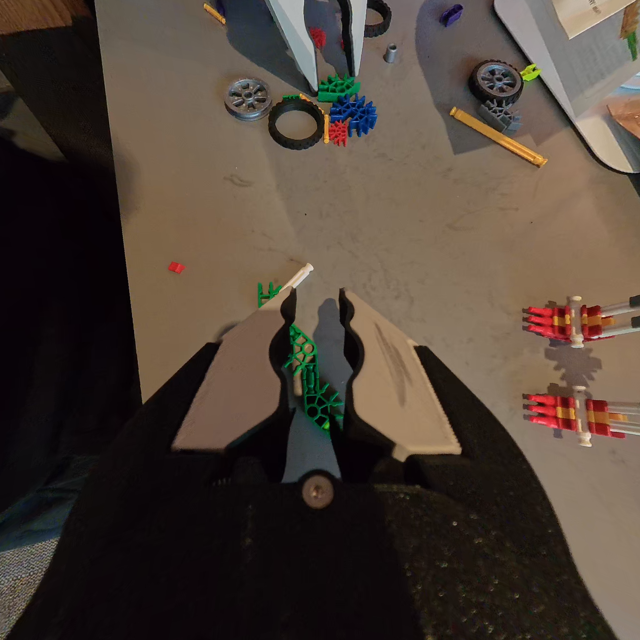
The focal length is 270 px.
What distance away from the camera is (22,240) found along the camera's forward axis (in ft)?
0.607

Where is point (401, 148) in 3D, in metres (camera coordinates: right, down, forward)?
(0.066, -0.139, 0.217)

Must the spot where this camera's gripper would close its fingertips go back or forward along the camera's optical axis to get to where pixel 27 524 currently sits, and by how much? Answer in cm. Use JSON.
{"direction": "forward", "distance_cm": 9.3}

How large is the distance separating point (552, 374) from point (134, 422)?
0.748 feet

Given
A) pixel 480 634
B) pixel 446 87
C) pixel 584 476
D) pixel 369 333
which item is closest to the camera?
pixel 480 634

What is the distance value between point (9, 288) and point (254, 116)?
8.20 inches

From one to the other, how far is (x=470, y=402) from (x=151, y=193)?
0.236 m

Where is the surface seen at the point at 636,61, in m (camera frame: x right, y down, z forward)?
(0.194, -0.159, 0.165)

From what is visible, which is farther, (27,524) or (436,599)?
(27,524)

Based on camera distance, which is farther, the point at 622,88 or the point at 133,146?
the point at 622,88

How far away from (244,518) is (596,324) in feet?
0.713

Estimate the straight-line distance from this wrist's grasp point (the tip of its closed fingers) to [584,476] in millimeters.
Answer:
193

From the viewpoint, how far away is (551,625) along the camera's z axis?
3.7 centimetres

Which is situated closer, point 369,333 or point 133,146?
point 369,333

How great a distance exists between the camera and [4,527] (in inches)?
9.15

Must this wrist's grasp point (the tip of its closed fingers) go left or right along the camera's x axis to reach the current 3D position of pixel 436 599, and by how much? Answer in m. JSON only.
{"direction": "right", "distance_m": 0.017}

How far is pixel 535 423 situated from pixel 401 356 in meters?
0.144

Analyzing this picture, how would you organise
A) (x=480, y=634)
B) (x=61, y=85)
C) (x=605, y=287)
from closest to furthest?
(x=480, y=634) < (x=605, y=287) < (x=61, y=85)

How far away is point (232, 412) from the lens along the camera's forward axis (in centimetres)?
7.1

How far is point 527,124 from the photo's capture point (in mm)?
229

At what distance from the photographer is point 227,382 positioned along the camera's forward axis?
79mm

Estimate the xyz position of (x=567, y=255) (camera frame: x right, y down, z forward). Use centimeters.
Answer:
(18.4, -4.8, 19.9)

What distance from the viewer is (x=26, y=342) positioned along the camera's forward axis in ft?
0.576

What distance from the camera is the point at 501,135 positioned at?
8.56 inches

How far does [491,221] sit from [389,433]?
206 mm

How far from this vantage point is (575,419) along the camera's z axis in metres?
0.155

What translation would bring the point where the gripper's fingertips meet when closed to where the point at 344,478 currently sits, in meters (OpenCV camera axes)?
(0.014, 0.107, 0.004)
